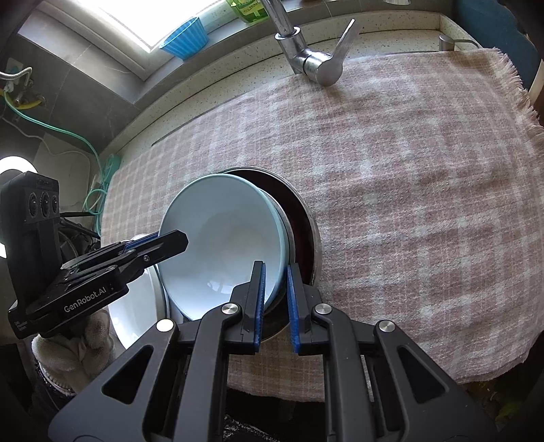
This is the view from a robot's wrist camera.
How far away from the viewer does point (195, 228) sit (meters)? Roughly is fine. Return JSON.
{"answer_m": 0.17}
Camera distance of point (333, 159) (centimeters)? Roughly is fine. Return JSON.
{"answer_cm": 21}
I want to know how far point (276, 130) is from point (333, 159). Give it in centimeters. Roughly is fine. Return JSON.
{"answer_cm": 9}
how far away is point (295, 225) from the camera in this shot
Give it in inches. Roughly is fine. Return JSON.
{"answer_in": 5}
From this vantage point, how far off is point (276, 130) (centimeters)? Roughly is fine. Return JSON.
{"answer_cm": 25}
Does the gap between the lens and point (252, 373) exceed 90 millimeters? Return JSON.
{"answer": true}
